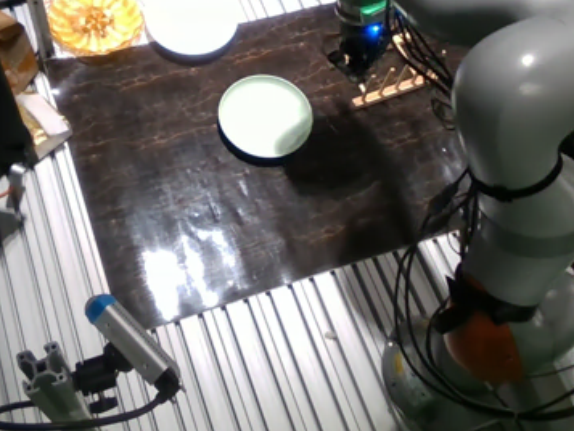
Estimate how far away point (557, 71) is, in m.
0.743
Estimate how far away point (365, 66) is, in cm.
131.3
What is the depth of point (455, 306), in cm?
96.2
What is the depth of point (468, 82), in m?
0.776
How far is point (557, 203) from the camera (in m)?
0.829
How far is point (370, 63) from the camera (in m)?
1.304
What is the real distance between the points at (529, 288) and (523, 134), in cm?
23.3
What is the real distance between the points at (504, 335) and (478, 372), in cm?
6.8
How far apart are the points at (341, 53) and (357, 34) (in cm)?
5.8
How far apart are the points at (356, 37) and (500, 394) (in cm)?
59.1
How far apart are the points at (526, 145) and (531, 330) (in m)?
0.283
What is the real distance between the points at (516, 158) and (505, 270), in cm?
18.2
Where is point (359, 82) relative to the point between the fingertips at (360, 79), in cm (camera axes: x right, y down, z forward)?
-0.5, 0.8, -1.6
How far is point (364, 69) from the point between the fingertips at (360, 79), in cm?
2.7
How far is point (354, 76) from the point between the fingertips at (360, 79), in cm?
3.4
